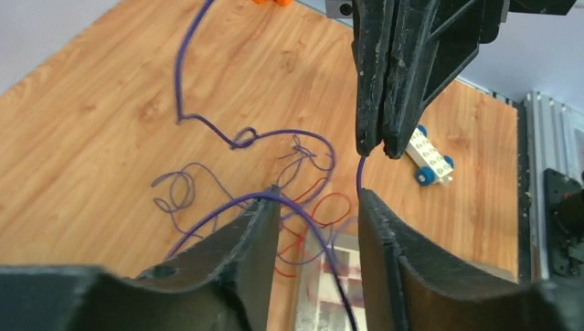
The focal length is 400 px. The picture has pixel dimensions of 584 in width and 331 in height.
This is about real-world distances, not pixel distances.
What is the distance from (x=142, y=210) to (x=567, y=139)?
755mm

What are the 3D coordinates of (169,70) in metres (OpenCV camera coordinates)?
(-0.174, -0.136, 0.575)

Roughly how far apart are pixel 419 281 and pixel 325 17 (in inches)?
29.00

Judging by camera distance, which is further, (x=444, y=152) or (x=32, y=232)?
(x=444, y=152)

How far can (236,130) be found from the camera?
1.803 ft

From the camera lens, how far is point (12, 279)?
0.119 feet

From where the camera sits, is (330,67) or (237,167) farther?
(330,67)

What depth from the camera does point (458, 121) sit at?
0.676 meters

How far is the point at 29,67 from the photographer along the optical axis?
514mm

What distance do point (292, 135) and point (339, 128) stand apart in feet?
0.261

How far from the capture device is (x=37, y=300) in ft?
0.113

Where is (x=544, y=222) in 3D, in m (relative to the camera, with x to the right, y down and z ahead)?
(0.392, 0.089, 0.586)

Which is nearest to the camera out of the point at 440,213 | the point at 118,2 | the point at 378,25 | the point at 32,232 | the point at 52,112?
the point at 378,25

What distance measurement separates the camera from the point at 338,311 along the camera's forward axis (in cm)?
42.7

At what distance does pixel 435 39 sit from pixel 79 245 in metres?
0.417

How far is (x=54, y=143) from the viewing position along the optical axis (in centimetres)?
47.7

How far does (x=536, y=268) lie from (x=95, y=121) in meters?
0.633

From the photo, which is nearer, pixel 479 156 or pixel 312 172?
pixel 312 172

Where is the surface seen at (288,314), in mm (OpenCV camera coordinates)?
(-3, 161, 437)

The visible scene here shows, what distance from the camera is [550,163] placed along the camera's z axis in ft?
2.206

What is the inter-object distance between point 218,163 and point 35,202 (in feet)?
0.653

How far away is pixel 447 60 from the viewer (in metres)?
0.149

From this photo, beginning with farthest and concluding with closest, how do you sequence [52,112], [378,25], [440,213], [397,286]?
[440,213] → [52,112] → [378,25] → [397,286]
